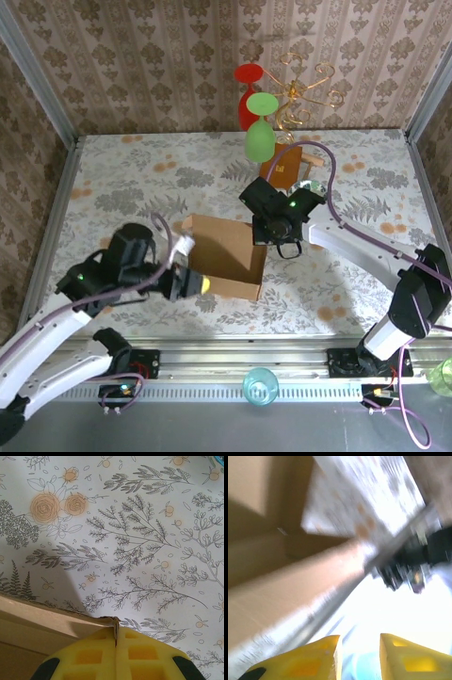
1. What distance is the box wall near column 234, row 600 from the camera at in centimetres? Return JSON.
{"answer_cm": 12.9}
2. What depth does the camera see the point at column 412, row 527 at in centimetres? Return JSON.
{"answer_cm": 57.6}
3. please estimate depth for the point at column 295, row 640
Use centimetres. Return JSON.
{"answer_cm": 29.9}
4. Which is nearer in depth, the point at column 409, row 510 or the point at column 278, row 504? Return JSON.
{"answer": "point at column 278, row 504"}
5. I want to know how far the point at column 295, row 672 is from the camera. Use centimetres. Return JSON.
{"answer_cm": 7.4}
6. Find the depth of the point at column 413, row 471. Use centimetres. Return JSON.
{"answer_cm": 66.3}
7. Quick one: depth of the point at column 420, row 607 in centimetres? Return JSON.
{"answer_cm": 52.1}
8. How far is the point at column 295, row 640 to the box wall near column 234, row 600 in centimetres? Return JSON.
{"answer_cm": 19.0}
